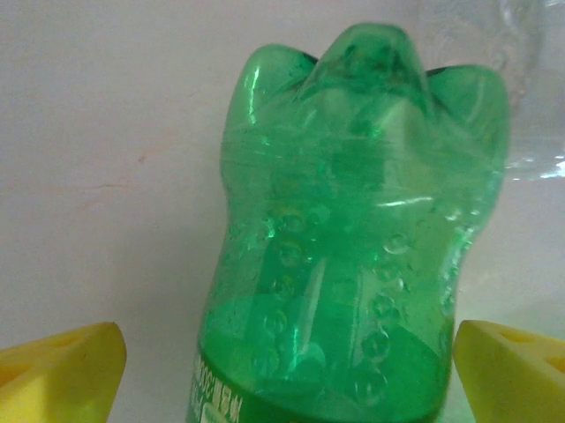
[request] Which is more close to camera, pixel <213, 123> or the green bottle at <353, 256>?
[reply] green bottle at <353, 256>
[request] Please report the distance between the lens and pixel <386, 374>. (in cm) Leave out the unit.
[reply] 7.2
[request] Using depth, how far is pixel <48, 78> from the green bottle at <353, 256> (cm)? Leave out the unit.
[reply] 10.4
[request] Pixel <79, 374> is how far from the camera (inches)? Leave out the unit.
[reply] 3.0
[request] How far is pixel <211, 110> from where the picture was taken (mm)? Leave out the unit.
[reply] 109
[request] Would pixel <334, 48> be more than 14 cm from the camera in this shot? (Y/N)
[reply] N
